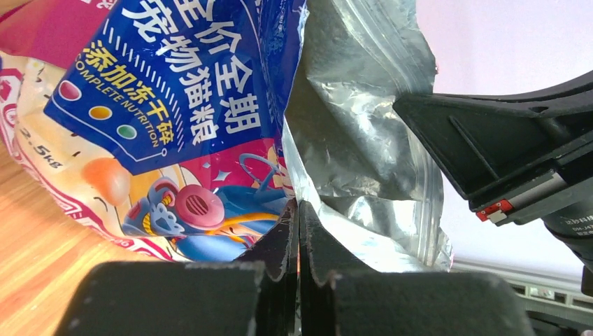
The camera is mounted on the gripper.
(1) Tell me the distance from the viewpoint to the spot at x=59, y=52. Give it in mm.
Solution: 173 mm
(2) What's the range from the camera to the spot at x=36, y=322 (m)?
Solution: 0.270 m
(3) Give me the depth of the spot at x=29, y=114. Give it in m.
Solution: 0.174 m
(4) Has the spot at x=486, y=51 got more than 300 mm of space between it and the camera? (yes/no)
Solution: yes
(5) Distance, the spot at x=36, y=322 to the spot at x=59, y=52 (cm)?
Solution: 24.8 cm
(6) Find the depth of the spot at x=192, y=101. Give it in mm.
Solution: 171 mm
